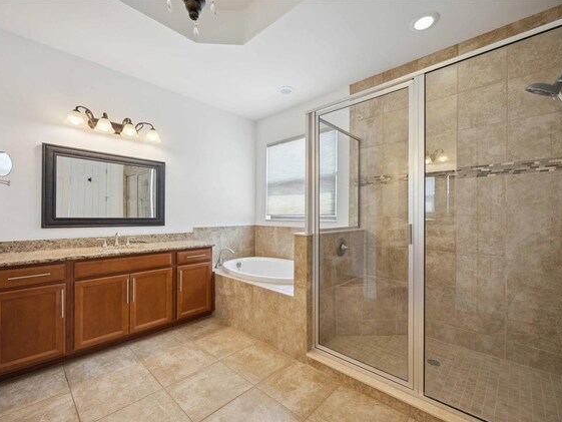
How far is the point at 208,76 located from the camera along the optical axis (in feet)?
9.06

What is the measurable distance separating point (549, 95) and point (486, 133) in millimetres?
407

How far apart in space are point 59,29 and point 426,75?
9.26 ft

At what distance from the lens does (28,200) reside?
88.5 inches

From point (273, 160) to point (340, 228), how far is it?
1.87m

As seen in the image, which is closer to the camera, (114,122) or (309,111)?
(309,111)

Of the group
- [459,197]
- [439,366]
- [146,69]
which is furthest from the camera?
[146,69]

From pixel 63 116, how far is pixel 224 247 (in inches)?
86.3

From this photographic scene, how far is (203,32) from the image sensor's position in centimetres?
220

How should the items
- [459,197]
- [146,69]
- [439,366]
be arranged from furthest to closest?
[146,69], [459,197], [439,366]

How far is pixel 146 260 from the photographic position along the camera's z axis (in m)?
2.44

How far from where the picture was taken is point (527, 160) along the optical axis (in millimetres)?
1866

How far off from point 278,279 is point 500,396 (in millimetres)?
1710

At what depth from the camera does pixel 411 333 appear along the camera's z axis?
5.47 feet

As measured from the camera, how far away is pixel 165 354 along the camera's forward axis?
2.19m

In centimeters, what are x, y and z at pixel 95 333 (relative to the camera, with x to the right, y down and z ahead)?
(-153, 101, 215)

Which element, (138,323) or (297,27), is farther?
(138,323)

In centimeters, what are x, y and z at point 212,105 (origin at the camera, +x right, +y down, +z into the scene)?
(-93, -143, 353)

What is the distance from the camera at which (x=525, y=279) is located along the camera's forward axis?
6.20 feet

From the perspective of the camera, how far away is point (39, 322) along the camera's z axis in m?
1.91

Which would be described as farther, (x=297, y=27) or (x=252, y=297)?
(x=252, y=297)

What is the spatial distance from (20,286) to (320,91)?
10.7ft

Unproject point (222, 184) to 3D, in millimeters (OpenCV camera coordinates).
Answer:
(-819, -370, 3666)
